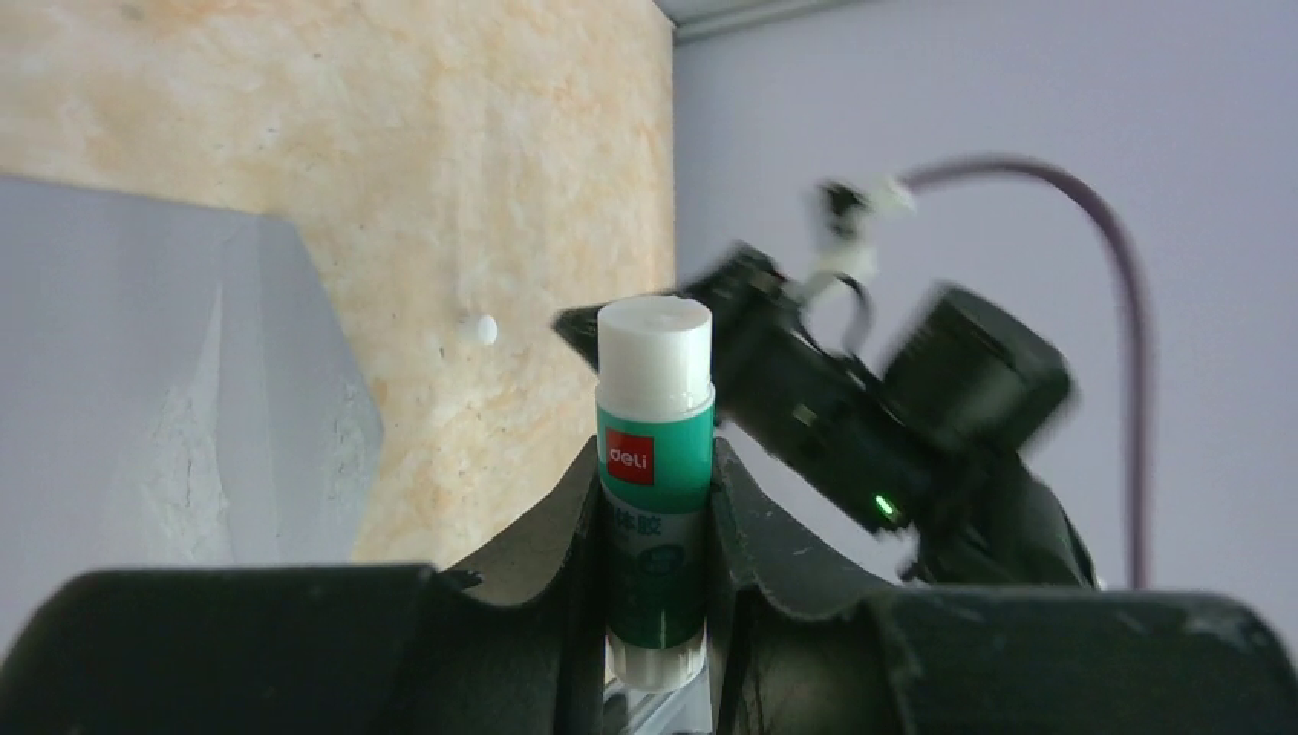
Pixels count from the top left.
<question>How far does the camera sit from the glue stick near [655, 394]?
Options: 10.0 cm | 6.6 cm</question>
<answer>10.0 cm</answer>
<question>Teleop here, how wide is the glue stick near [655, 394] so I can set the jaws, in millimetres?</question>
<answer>17 mm</answer>
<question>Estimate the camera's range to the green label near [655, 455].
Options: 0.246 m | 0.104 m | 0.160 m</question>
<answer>0.104 m</answer>
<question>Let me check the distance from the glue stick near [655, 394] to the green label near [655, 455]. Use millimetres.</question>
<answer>10 mm</answer>
